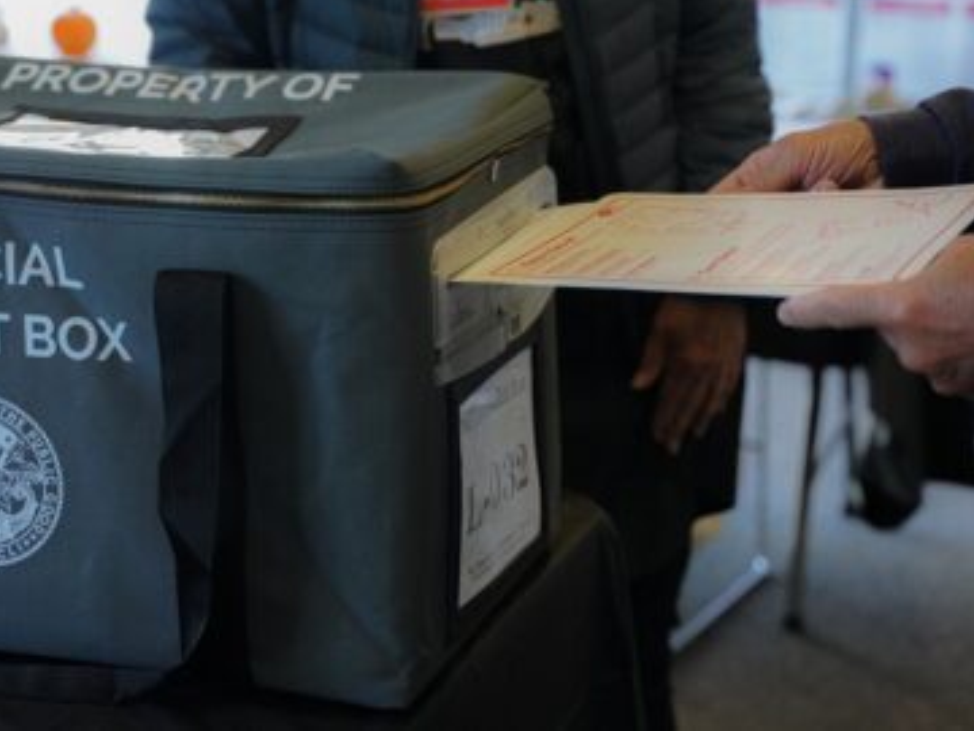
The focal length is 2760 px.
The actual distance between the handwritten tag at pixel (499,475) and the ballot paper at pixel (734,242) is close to 0.6 feet.
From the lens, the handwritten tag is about 5.0 feet away.
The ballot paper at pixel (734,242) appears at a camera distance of 4.9 feet.
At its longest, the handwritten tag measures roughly 0.4 feet.
